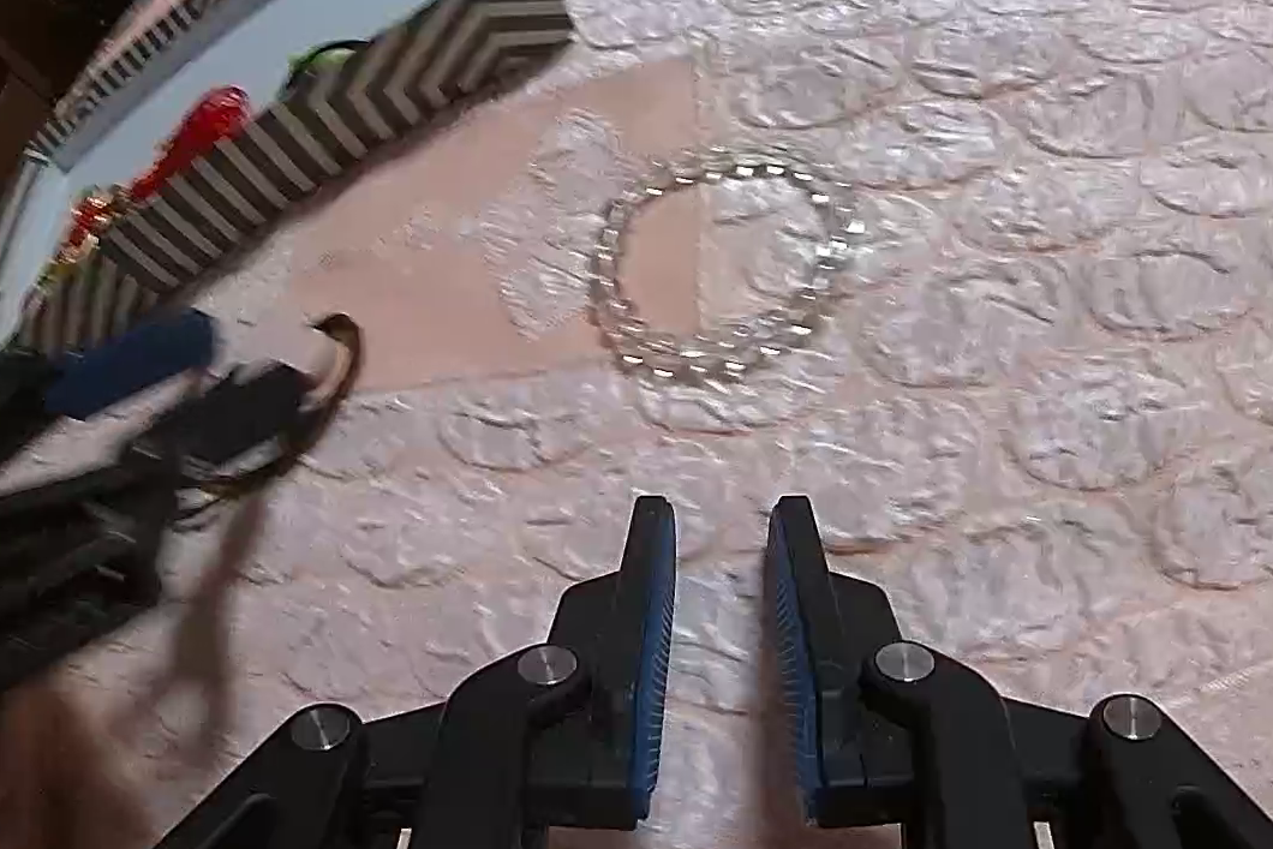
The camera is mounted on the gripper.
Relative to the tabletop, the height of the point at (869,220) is 0.0 cm.
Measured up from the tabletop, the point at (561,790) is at 5.9 cm.
